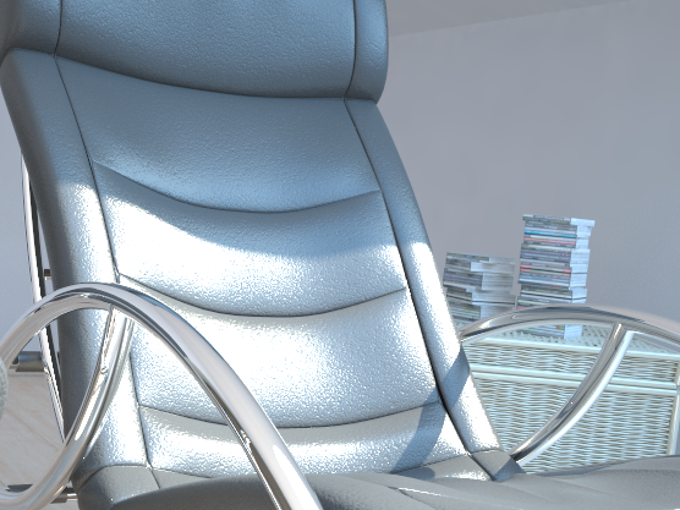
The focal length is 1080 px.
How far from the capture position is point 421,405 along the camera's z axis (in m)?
1.71

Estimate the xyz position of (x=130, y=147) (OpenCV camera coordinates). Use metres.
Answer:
(-0.33, -0.17, 1.70)

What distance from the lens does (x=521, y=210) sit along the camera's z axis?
3.91 m

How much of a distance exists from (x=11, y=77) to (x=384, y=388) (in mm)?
761

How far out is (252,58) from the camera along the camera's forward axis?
1.94 metres

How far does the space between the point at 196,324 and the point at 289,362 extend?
0.16 meters

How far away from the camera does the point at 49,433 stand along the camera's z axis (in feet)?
10.7

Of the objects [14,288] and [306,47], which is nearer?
[306,47]

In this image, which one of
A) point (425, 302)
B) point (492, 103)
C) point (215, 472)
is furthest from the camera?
point (492, 103)

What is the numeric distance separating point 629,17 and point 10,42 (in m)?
2.37

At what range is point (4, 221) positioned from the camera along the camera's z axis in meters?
4.11

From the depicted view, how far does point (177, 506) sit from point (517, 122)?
3.07 metres

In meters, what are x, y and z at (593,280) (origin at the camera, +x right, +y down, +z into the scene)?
(0.82, 0.09, 3.60)

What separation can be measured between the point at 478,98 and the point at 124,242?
2.77 meters

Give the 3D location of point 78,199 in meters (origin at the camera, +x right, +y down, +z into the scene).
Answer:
(-0.38, -0.08, 1.56)

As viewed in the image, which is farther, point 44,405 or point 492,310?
point 44,405

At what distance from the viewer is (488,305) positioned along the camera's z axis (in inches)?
111

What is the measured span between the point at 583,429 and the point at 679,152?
117 cm

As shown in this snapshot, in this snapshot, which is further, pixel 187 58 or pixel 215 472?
pixel 187 58

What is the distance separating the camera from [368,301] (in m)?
1.78

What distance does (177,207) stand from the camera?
5.58ft

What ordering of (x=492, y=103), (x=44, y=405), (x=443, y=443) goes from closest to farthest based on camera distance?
(x=443, y=443) < (x=44, y=405) < (x=492, y=103)

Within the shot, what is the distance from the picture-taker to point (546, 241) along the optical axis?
2.69 meters
